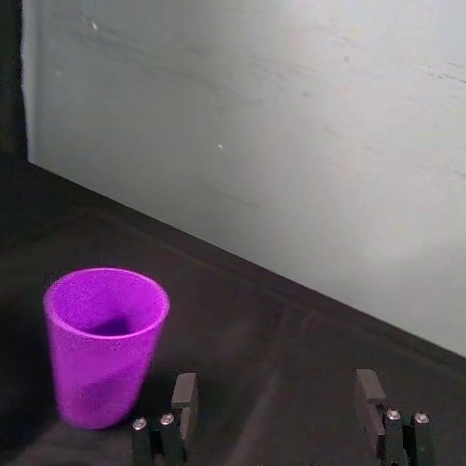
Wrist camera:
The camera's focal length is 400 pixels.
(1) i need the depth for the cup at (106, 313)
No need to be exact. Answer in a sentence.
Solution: The cup at (106, 313) has a depth from the camera of 25 cm.
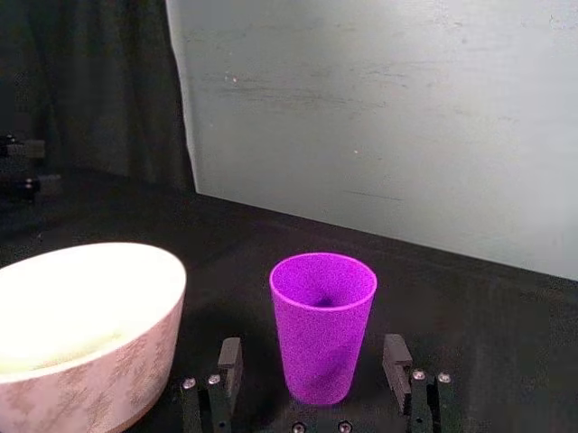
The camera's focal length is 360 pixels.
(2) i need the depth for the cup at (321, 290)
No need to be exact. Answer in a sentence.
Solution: The cup at (321, 290) has a depth from the camera of 25 cm.
